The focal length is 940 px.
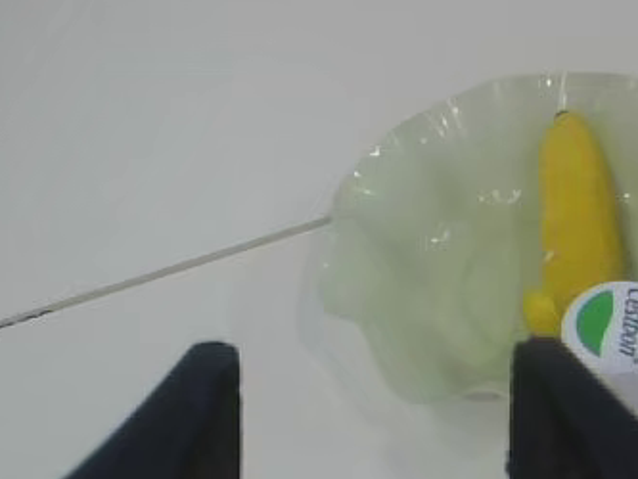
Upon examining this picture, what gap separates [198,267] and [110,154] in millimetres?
157

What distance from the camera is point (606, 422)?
9.5 cm

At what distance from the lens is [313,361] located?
0.511m

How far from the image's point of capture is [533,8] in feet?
2.171

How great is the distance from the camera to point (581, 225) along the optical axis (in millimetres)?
461

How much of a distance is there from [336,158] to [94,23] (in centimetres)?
33.9

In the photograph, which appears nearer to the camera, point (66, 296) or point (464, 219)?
point (464, 219)

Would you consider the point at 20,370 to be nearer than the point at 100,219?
Yes

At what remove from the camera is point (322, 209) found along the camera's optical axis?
1.929 ft

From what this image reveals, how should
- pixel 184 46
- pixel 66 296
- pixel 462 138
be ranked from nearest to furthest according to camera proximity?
pixel 462 138, pixel 66 296, pixel 184 46

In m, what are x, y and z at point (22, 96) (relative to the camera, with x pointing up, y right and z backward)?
(0.120, -0.248, -0.792)

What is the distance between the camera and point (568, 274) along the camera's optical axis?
1.463 ft

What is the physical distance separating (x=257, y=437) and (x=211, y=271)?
0.418ft

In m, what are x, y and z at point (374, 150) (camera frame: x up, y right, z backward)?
(0.050, 0.031, -0.523)

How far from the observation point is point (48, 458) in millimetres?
523

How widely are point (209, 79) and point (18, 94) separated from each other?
18.1 centimetres

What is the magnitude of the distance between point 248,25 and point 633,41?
1.022 feet

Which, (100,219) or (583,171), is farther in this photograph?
(100,219)

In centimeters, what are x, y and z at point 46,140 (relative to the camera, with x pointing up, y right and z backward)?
(7.7, -21.0, -73.5)

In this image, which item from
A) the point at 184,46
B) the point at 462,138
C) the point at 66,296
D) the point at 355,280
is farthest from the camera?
the point at 184,46

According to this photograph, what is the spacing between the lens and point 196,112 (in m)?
0.703

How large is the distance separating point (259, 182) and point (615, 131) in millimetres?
237

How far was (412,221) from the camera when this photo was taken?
52.4cm
